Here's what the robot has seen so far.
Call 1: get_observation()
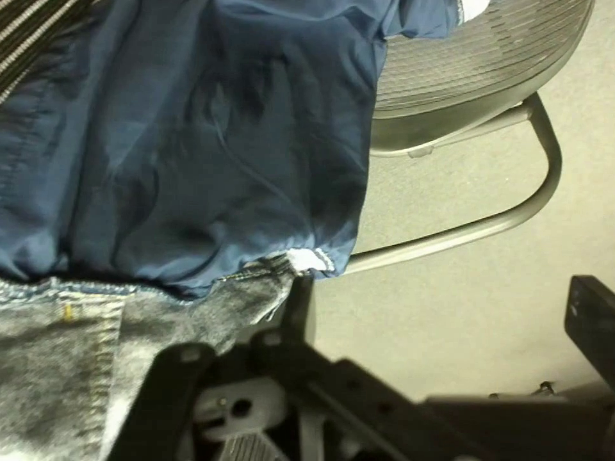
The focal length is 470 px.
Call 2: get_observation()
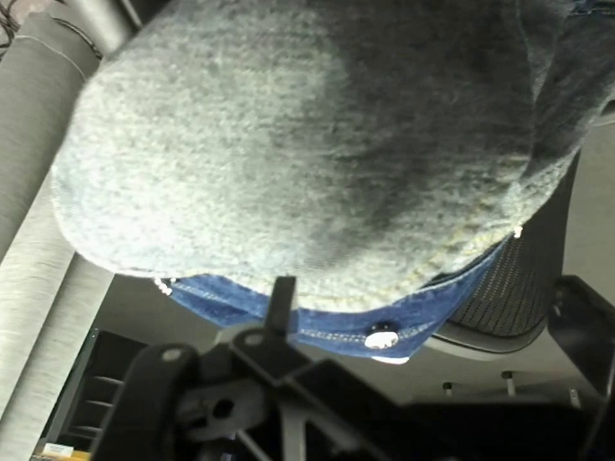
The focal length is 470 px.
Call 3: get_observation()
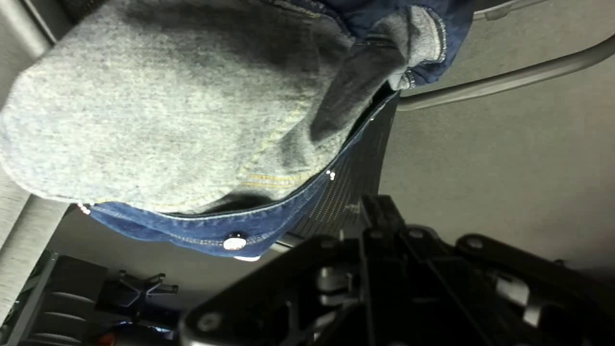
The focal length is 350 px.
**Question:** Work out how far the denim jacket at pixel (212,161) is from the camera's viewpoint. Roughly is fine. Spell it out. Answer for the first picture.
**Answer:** Twenty-eight centimetres

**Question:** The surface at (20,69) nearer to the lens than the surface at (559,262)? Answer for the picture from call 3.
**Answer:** Yep

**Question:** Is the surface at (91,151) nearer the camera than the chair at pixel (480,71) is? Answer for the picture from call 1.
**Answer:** Yep

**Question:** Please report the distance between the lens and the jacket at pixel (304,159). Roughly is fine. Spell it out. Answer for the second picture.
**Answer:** Sixteen centimetres

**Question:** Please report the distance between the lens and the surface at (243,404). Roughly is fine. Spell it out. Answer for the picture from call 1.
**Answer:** Eleven centimetres

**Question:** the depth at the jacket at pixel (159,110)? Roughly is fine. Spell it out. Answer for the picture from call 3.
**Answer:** Nineteen centimetres

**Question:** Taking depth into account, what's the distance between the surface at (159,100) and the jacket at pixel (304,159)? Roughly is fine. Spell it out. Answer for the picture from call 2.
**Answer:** Five centimetres

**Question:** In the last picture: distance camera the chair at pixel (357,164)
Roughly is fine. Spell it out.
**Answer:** Forty-eight centimetres

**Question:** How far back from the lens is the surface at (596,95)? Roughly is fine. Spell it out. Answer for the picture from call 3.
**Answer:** One hundred forty-six centimetres

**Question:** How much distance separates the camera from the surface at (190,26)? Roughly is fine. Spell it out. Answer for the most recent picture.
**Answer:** Eighteen centimetres

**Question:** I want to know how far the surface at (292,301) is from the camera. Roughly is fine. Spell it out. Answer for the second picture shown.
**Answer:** Fourteen centimetres

